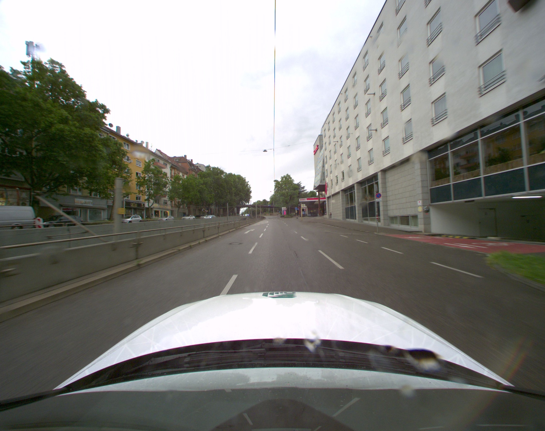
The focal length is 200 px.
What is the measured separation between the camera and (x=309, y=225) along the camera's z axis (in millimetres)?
29046

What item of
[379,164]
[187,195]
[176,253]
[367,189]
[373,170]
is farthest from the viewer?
[187,195]

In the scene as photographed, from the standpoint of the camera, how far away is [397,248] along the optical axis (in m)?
8.91

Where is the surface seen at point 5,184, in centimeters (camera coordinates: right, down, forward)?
(-3391, -374, 2552)

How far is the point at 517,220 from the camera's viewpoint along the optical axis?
15440 millimetres

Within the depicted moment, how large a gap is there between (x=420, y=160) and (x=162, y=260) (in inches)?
712

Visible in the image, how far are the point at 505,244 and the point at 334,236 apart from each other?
26.8 feet

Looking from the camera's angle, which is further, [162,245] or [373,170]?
[373,170]

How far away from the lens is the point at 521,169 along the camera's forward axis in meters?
9.62

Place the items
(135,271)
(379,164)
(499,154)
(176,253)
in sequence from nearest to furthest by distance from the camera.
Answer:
(135,271) → (176,253) → (499,154) → (379,164)

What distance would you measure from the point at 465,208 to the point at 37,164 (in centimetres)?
4165

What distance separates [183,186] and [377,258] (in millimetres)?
57720

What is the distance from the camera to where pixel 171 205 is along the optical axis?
209 ft

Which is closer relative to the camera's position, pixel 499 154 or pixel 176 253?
pixel 176 253

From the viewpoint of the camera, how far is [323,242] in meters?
11.4

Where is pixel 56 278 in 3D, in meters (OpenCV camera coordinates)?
(-4.62, 1.32, 4.29)

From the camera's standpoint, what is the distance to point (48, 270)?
4152 millimetres

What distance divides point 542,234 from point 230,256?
23120 millimetres

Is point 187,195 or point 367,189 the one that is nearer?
point 367,189

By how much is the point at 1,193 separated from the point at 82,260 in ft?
117

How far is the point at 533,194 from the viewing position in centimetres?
1070

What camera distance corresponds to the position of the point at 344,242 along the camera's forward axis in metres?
11.0

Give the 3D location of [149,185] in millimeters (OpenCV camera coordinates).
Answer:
(-27800, -6296, 44742)
